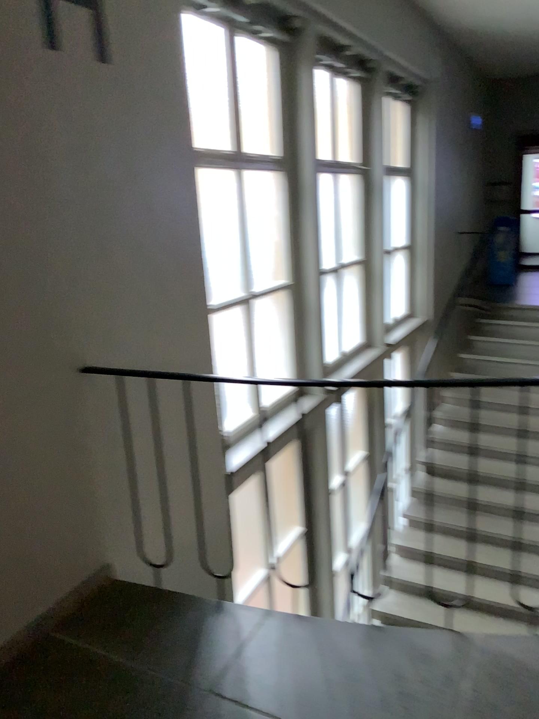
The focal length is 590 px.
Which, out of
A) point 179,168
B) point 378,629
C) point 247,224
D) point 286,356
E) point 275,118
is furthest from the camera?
point 286,356

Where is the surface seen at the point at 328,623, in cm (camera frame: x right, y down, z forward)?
(21, 97, 212)

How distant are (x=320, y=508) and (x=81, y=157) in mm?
3534

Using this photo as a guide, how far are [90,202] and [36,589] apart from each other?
1.46 m

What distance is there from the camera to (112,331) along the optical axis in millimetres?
2471

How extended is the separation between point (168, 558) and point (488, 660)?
1.55 m

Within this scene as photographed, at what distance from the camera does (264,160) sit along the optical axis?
4.10 meters

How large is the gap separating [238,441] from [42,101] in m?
2.36

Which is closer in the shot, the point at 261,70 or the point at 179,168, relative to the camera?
the point at 179,168

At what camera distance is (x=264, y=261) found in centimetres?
418

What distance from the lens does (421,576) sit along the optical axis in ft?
6.90

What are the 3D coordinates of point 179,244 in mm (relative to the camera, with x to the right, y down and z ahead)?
(-427, -516, 2861)

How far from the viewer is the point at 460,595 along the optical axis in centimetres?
208

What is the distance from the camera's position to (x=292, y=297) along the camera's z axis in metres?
4.55

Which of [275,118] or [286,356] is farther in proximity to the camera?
[286,356]

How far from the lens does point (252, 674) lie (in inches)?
76.1

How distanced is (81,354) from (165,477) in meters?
0.81

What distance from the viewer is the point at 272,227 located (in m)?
4.28

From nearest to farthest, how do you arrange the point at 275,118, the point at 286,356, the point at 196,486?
1. the point at 196,486
2. the point at 275,118
3. the point at 286,356

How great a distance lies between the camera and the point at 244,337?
13.1 ft

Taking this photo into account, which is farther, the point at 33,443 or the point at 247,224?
the point at 247,224

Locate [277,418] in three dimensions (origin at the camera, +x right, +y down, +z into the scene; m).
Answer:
(0.07, 0.46, 4.12)

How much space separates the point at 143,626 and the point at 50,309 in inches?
47.6
